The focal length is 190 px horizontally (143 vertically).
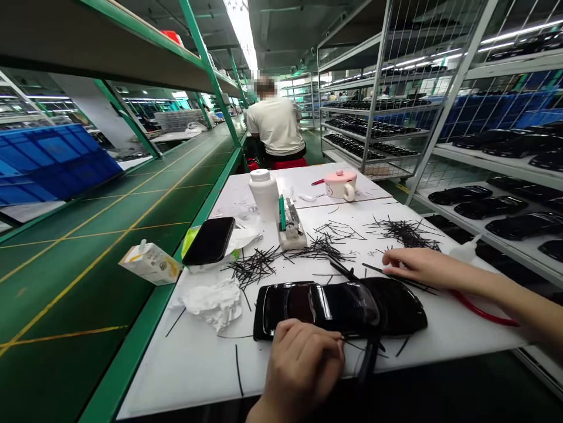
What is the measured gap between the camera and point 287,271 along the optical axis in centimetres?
36.9

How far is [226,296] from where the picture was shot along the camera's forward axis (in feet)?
1.05

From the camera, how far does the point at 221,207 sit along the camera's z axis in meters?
0.66

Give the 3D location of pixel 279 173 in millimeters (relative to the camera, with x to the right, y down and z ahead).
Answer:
(-6, -238, 895)

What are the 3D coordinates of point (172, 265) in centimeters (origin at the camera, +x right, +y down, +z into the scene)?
(-22.5, 15.0, 40.9)

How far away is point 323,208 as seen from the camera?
561 mm

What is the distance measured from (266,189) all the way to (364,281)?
317 millimetres

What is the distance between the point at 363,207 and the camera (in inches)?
21.12

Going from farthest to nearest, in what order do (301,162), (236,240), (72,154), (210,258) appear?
(301,162), (72,154), (236,240), (210,258)

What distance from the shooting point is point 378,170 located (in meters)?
1.84

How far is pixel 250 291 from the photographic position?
34.2 cm

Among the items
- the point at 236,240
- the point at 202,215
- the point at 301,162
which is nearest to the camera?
the point at 236,240

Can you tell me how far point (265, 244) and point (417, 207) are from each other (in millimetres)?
1272

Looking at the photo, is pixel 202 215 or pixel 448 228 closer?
pixel 202 215

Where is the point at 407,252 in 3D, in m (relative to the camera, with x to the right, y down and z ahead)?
(0.203, 0.086, 0.283)

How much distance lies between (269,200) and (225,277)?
0.24 meters

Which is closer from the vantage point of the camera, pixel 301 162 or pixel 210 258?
pixel 210 258

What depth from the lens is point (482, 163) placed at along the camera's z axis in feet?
1.76

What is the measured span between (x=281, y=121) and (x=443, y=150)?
120.5cm

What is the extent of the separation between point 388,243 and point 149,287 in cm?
51.3

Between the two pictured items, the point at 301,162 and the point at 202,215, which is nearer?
the point at 202,215

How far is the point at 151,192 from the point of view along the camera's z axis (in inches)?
34.35

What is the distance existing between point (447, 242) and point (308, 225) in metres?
0.31
